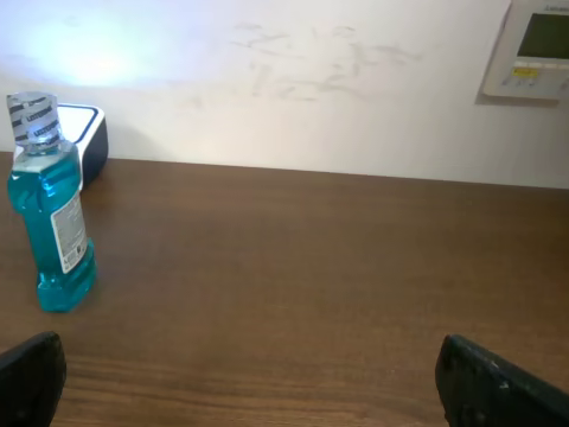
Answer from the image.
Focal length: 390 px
With the gripper as reference, the bottle sits to the left.
The fingertips would draw even with the bottle after a forward move of 18.5 cm.
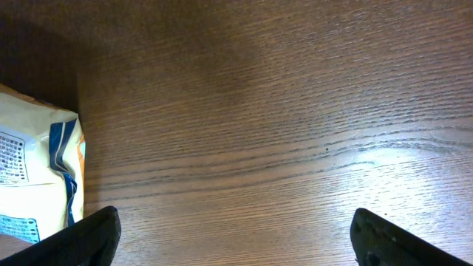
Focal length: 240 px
With the gripper as reference, the yellow-white snack bag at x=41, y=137 sits to the left.
The fingertips would draw even with the yellow-white snack bag after a forward move of 5.3 cm.
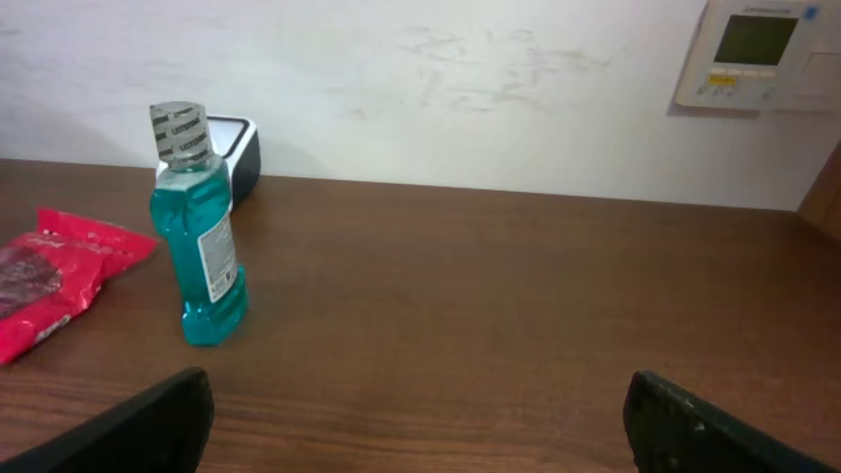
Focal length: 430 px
With the gripper as reference, the packet sits to the left.
The fingertips would draw even with the bottle after a forward move of 18.4 cm.
